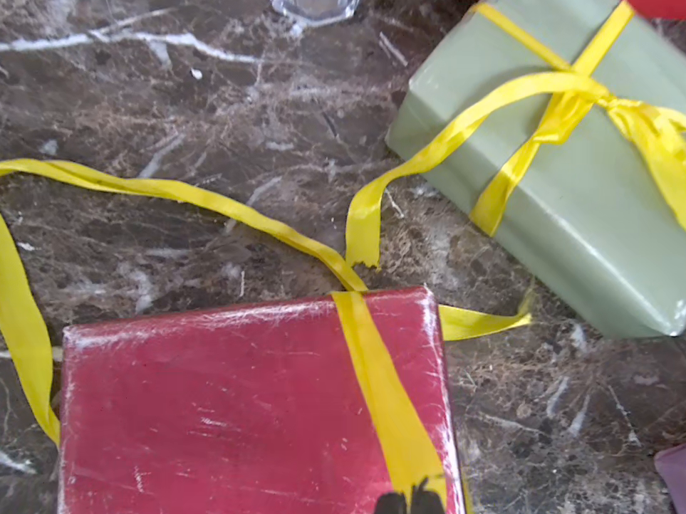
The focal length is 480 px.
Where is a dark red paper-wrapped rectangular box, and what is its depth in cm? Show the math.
Location: (223, 470)
Edge pixels: (61, 487), (390, 487)
Span in the image = 390 − 61 = 329 px
Real span ≈ 10.3 cm
Depth = focal length × real span / span in the image = 480 × 10.3 / 329 = 15.0 cm
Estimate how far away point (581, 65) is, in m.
0.243
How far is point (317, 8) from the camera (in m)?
0.285
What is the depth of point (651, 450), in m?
0.271
